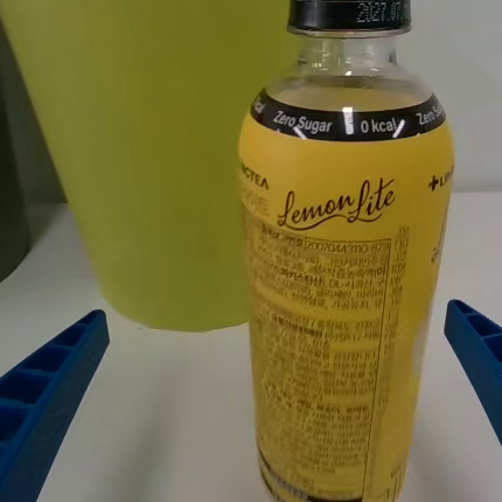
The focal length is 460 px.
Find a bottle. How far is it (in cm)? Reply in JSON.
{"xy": [346, 182], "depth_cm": 10.9}
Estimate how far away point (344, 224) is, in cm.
11.3
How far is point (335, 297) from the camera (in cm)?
12.2
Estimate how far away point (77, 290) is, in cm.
31.4
